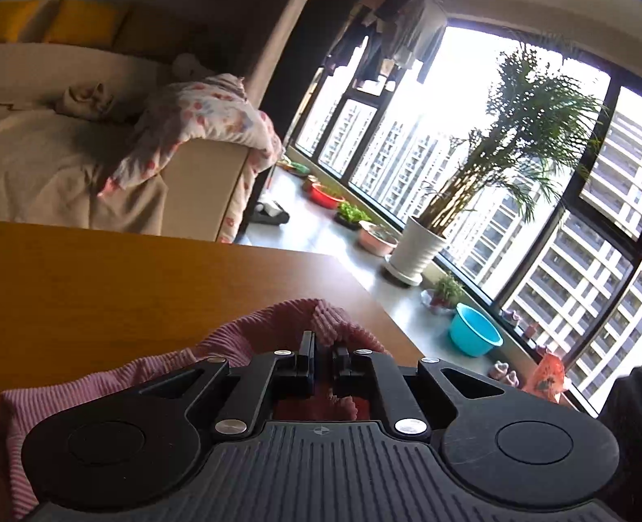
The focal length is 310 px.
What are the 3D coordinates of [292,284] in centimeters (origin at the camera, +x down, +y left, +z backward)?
(3.4, 4.0, -43.3)

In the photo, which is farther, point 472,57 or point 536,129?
point 472,57

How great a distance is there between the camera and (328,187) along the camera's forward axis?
3.12 metres

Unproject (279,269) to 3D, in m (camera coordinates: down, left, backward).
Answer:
(0.013, 0.061, -0.450)

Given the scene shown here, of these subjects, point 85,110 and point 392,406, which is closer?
point 392,406

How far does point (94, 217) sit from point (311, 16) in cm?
110.3

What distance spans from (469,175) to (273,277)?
1.78 meters

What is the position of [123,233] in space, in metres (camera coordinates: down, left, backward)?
(-0.037, 0.257, -0.338)

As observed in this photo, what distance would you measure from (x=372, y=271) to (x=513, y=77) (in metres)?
1.72

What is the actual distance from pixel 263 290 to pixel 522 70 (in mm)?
2182

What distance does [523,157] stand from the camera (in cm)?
158.5

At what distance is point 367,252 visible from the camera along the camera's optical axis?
7.516 feet

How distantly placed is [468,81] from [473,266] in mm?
1473

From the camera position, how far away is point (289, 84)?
1.18 meters

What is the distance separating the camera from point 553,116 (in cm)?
132.7

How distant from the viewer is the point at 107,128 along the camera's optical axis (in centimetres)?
79.0

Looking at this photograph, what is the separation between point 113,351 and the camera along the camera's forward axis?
20.8 cm

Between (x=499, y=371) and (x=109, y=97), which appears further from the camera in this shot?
(x=499, y=371)

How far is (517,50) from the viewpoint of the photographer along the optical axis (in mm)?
1412

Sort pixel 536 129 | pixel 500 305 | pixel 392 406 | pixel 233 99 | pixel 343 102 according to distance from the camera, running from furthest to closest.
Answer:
pixel 343 102
pixel 500 305
pixel 536 129
pixel 233 99
pixel 392 406

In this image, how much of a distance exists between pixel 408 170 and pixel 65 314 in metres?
2.74

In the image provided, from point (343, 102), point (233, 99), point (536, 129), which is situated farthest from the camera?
point (343, 102)

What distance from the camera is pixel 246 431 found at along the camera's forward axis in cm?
5.8
